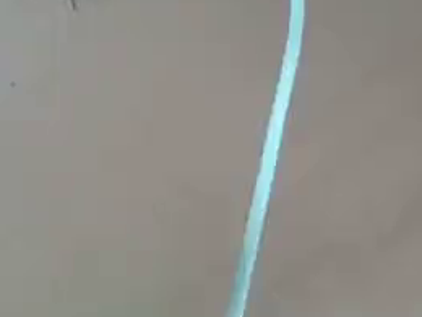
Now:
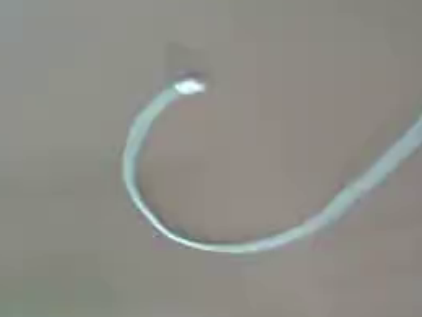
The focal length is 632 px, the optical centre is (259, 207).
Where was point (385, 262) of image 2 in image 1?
[383, 123]
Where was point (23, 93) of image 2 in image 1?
out of view
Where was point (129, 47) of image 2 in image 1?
[28, 6]
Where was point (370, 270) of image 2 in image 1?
[371, 138]
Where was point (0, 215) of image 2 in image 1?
out of view
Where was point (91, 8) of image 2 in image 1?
out of view
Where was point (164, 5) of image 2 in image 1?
out of view
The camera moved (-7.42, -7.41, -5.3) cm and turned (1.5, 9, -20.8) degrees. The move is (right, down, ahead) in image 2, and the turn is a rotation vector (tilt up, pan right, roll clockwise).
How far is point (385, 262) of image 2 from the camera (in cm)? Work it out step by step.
In image 1: (383, 123)
Lens distortion: small
Without the rotation = (383, 123) rotated by (-1.5, -9, 20.8) degrees = (302, 172)
Parallax in y = 172 − 262 = -90 px
Pixels from centre = 172 − 207 = -35 px
Depth = (focal length × move down − pixels from centre × move ahead) / parallax = (632 × (-7.41) − (-35) × (-5.3)) / (-90) = (-4683.12 − 185.5) / (-90) = -4868.62 / (-90) = 54.1 cm
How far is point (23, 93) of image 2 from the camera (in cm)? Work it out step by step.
In image 1: out of view, so can't triangulate
Depth ≈ 50.4 cm
